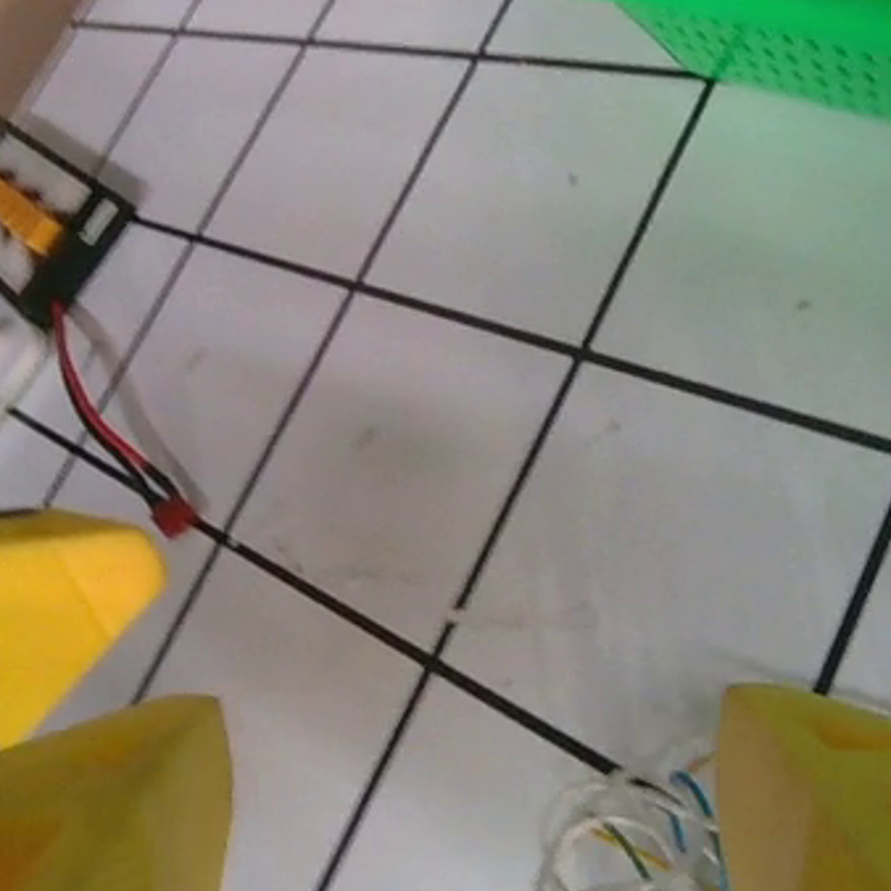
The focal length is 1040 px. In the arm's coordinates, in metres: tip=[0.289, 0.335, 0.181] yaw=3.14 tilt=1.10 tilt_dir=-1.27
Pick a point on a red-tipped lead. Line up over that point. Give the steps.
Red-tipped lead: at (164, 512)
Spot straight below the gripper: (878, 887)
Offset right in the image ≈ -0.211 m
Offset up in the image ≈ 0.129 m
Image right, in the arm's axes = (cos(yaw), sin(yaw)) = (cos(3.14), sin(3.14)) = (-1.000, 0.002)
Image up, in the arm's axes = (-sin(yaw), cos(yaw)) = (-0.002, -1.000)
Move = offset right × image right + offset up × image up = -0.211 × (-1.000, 0.002) + 0.129 × (-0.002, -1.000) = (0.211, -0.129) m
Goal = tip + move = (0.289, 0.335) + (0.211, -0.129) = (0.500, 0.206) m
Length of the move = √(0.211² + (-0.129)²) = 0.247 m
Lined up before moving (within 0.02 m)? 0.247 ≥ 0.02, so no
